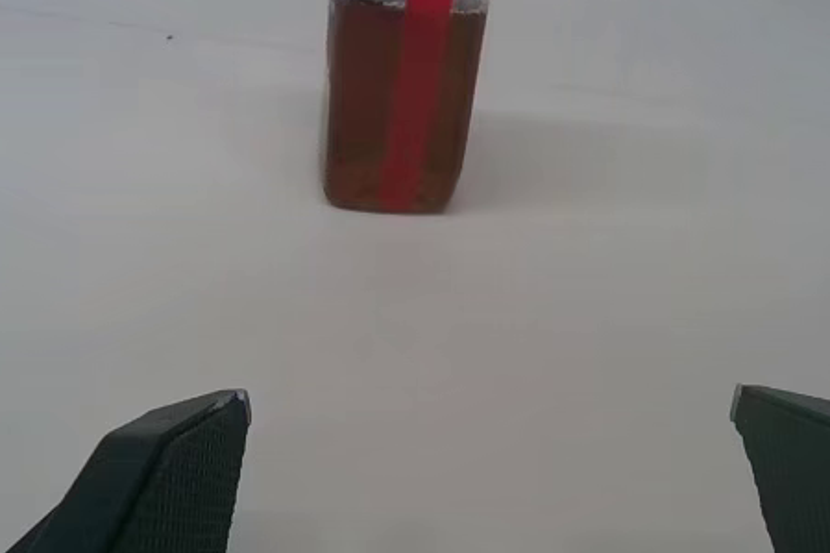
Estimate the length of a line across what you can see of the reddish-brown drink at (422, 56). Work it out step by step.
Physical size ≈ 4.2 cm
Endpoints: (327, 51), (479, 60)
Size in pixels = sqrt((479 - 327)^2 + (60 - 51)^2) = 152 px
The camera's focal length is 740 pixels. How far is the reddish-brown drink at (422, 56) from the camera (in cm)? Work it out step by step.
Distance = focal length * physical size / size in pixels = 740 * 4.2 / 152 = 20.4 cm
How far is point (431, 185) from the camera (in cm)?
22.3
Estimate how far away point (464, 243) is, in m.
0.221
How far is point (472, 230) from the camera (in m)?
0.227
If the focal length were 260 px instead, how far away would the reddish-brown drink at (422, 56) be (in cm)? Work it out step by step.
Distance = focal length * physical size / size in pixels = 260 * 4.2 / 152 = 7.2 cm
